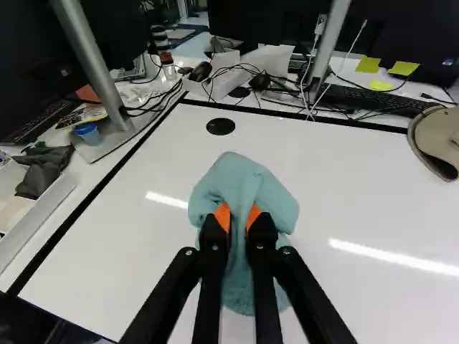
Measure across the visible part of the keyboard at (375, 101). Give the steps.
Real span ≈ 32.3 cm
Endpoints: (325, 94), (425, 109)
Span in pixels = √((425 - 325)² + (109 - 94)²) = 101 px
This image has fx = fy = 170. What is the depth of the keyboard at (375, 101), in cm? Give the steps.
Distance = focal length × real span / span in pixels = 170 × 32.3 / 101 = 54.4 cm
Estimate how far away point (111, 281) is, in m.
0.253
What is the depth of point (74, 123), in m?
0.497
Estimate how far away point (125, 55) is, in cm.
56.3
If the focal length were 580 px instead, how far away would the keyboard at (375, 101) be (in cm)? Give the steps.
Distance = focal length × real span / span in pixels = 580 × 32.3 / 101 = 185.5 cm
